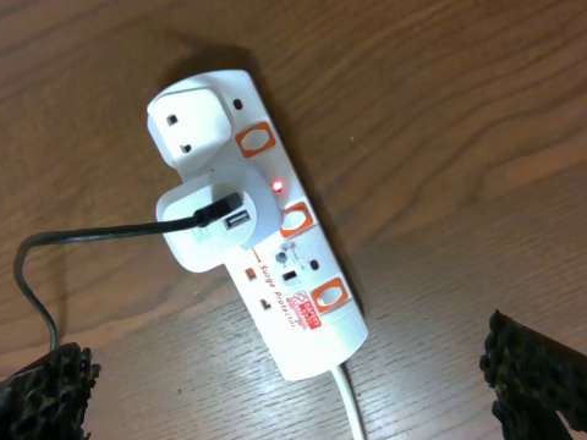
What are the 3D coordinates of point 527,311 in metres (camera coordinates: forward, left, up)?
(0.278, -0.159, -0.062)

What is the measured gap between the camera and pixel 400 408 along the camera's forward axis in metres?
0.30

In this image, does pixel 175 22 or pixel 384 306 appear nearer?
pixel 175 22

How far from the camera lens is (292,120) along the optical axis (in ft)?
0.86

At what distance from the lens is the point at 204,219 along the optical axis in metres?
0.18

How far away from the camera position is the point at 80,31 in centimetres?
25.7

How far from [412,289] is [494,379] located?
0.657 ft

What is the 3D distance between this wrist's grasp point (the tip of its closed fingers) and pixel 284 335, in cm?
17.4

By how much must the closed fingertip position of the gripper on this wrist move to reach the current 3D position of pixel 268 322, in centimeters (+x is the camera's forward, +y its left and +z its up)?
(16.9, 1.1, -3.3)

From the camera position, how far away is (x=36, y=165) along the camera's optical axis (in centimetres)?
27.7

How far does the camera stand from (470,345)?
0.28 meters

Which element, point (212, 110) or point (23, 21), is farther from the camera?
point (23, 21)

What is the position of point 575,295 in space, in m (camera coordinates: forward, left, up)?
(0.274, -0.188, -0.050)

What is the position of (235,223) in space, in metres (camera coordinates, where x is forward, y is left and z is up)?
(0.215, 0.032, -0.002)

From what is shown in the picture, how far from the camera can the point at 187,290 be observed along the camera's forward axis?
289mm

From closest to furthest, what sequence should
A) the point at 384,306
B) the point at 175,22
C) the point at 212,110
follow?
the point at 212,110 → the point at 175,22 → the point at 384,306

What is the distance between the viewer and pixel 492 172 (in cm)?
26.1

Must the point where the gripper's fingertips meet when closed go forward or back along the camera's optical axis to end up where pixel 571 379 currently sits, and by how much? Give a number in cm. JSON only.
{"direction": "back", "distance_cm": 2.6}

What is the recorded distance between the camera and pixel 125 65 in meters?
0.26

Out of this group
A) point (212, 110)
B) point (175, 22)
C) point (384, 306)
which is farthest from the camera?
point (384, 306)

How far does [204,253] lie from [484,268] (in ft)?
0.61

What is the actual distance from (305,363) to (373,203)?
0.383 ft

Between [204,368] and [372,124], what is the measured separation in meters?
0.22

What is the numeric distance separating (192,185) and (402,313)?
0.560ft

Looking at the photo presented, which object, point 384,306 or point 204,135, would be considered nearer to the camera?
point 204,135

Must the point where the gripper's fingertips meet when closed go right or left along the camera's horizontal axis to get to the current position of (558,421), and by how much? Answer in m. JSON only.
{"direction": "right", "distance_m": 0.049}

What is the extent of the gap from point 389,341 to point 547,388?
0.740 feet
